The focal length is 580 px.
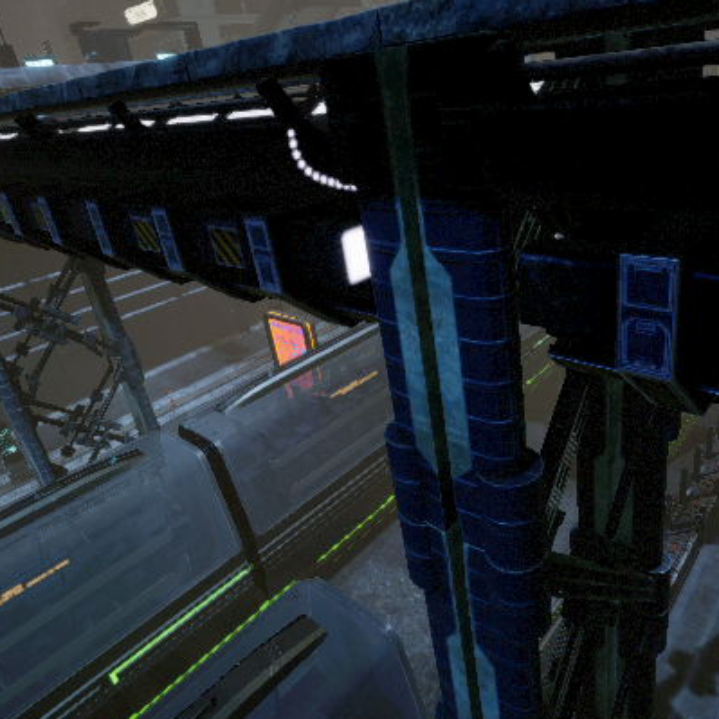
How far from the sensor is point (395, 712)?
375 inches

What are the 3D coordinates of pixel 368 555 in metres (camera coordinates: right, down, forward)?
(0.45, 5.88, 17.95)

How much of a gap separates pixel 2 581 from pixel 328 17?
126ft

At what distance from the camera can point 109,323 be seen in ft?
51.1

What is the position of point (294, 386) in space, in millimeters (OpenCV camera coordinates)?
(-1690, 721, 17031)

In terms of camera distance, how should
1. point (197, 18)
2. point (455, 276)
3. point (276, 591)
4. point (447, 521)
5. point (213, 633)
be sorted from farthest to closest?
point (197, 18) → point (276, 591) → point (213, 633) → point (447, 521) → point (455, 276)

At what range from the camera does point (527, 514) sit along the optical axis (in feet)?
11.0

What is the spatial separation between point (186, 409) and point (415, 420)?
78.5 ft

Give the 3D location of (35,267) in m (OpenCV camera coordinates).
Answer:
(-13.47, -4.03, 26.67)

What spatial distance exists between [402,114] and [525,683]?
12.8 feet

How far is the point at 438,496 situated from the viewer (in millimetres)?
3823

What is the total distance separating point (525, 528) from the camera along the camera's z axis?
3.40 m

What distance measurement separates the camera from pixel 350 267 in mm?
3657

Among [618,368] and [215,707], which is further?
[215,707]

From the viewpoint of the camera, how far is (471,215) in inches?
106

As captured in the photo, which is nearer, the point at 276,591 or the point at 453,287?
the point at 453,287

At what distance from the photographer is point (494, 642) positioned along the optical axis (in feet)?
13.4

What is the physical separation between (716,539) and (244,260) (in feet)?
49.7

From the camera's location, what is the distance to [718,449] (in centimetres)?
1690

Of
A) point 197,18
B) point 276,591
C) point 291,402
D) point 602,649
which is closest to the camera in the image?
point 602,649

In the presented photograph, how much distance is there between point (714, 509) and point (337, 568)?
425 inches

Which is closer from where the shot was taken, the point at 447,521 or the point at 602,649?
the point at 447,521

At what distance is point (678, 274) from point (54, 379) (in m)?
30.0
